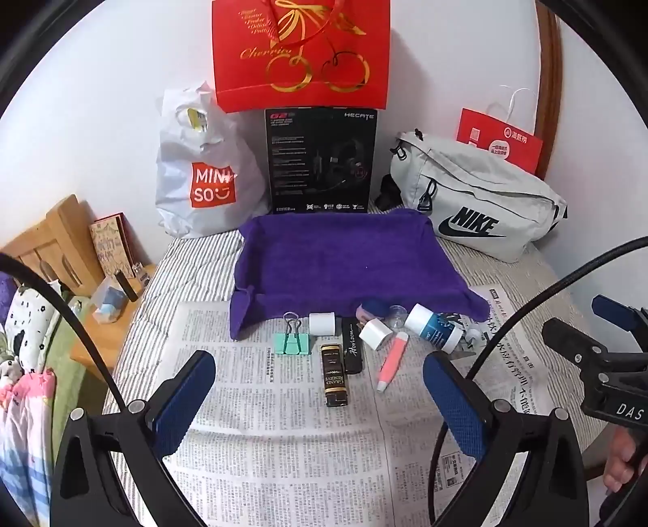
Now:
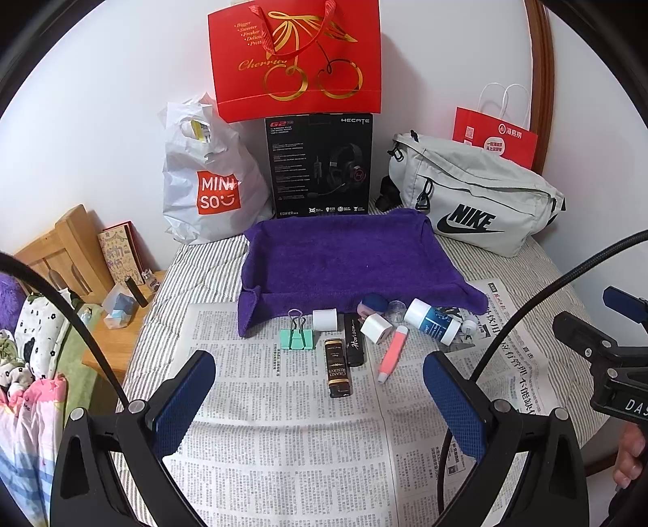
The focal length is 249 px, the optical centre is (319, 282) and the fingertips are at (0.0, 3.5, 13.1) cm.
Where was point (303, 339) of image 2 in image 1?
[298, 344]
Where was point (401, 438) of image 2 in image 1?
[400, 450]
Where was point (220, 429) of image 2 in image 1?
[210, 437]
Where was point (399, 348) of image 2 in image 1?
[399, 355]
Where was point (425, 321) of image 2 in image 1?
[427, 328]
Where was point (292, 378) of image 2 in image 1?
[286, 385]
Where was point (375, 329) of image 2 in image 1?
[375, 335]
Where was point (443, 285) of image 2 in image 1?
[445, 290]
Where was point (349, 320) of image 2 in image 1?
[347, 324]
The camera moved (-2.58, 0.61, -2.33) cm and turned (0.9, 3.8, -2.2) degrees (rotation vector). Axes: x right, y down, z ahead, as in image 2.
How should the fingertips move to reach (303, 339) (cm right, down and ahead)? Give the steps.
In image 1: (298, 344)
Lens distortion: small
Without the rotation = (298, 344) rotated by (-0.9, -3.8, 2.2) degrees = (279, 348)
Disparity in x = 279 - 303 = -24 px
Pixels from centre = 279 - 319 = -40 px
Depth = (focal length * move right - pixels from centre * move ahead) / disparity = (249 * (-2.58) - (-40) * (-2.33)) / (-24) = (-642.42 - 93.2) / (-24) = -735.62 / (-24) = 30.7 cm
Right of the camera = (x - centre x) * depth / focal length = (303 - 319) * 30.7 / 249 = -2.0 cm
Down from the camera = (y - centre y) * depth / focal length = (339 - 282) * 30.7 / 249 = 7.0 cm
From the fingertips = (right, down, depth) - fingertips = (-2.0, 7.0, 30.7) - (0.0, 3.5, 13.1) = (-2.0, 3.5, 17.6) cm
Is that point where the fingertips would close? no
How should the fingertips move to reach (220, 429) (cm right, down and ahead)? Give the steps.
In image 1: (210, 437)
Lens distortion: too large to triangulate
Depth by eye: about 23.0 cm
Right of the camera: about -11.3 cm
Down from the camera: about 16.6 cm
From the fingertips = (right, down, depth) - fingertips = (-11.3, 16.6, 23.0) - (0.0, 3.5, 13.1) = (-11.3, 13.1, 9.9) cm
Is that point where the fingertips would close? no
